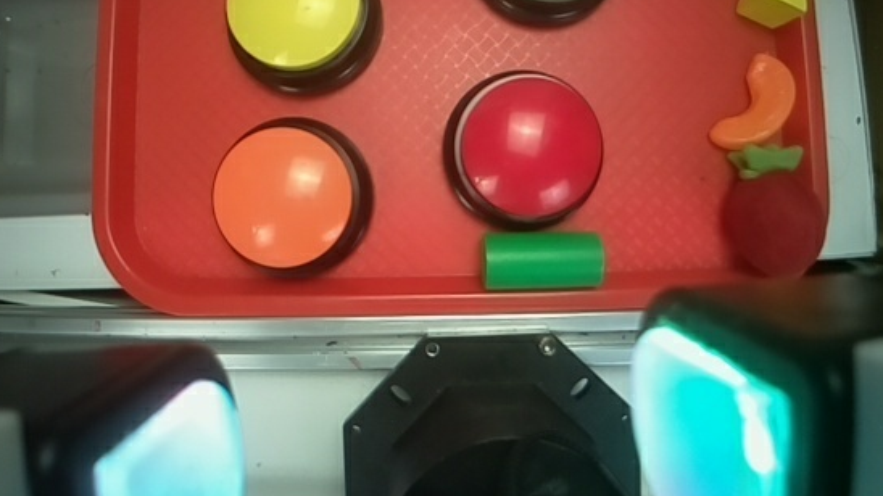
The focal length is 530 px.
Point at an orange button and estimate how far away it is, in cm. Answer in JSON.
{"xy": [284, 194], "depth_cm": 26.1}
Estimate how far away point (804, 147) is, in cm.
28.7
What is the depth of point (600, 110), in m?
0.299
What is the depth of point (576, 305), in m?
0.281
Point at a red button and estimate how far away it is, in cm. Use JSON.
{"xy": [527, 142], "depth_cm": 26.1}
